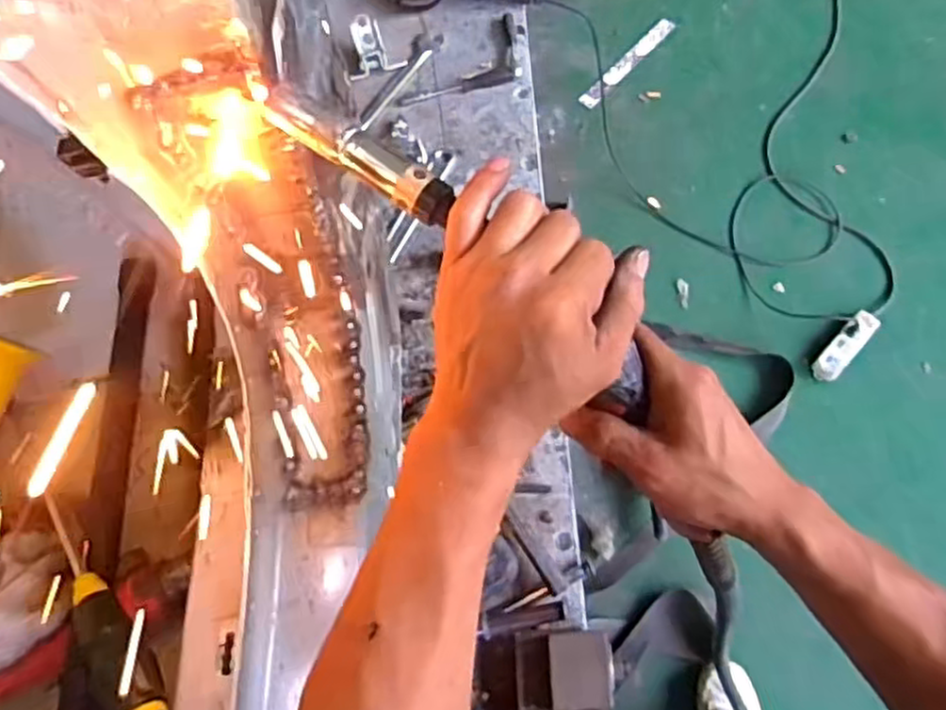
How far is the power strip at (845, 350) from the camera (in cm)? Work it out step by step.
Opposite edges: (873, 313), (815, 381)
True size ≈ 18.8 cm
Apparent size = √((873 - 815)² + (381 - 313)²) = 89 px
Focal length ≈ 710 px
Distance from the camera = focal length · true size / apparent size = 710 · 18.8 / 89 = 150.0 cm
